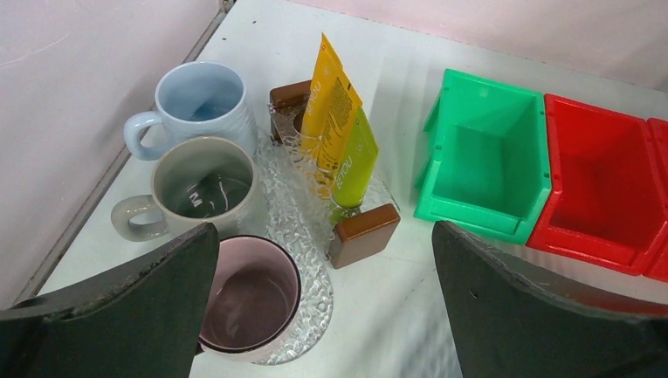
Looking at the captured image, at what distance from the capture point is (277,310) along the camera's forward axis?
354mm

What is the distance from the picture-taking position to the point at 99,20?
0.397 m

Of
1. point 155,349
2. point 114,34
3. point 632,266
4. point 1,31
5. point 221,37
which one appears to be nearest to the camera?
point 155,349

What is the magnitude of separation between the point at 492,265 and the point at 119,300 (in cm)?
8.8

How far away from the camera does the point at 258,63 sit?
53.6cm

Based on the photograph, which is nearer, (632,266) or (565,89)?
(632,266)

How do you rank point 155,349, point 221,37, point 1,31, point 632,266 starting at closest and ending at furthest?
1. point 155,349
2. point 1,31
3. point 632,266
4. point 221,37

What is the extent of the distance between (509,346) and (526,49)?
63.7 centimetres

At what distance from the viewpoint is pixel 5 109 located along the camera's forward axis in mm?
320

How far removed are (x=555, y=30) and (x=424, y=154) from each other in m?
0.312

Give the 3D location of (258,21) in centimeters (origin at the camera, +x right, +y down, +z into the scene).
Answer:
(-11.8, -26.3, 58.3)

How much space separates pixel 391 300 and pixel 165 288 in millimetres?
309

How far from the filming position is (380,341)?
358 millimetres

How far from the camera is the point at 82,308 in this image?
0.068 m

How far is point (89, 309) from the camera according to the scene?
0.228ft

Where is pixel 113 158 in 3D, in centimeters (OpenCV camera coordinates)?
(-28.6, -3.9, 47.9)

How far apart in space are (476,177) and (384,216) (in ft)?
0.614

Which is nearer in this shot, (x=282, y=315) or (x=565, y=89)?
(x=282, y=315)

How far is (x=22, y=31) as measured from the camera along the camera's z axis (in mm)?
316

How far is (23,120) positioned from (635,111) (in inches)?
30.65

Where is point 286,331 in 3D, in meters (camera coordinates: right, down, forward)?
(-0.035, 0.104, 0.276)

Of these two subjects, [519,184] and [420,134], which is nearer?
[519,184]

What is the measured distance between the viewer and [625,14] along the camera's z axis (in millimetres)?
528
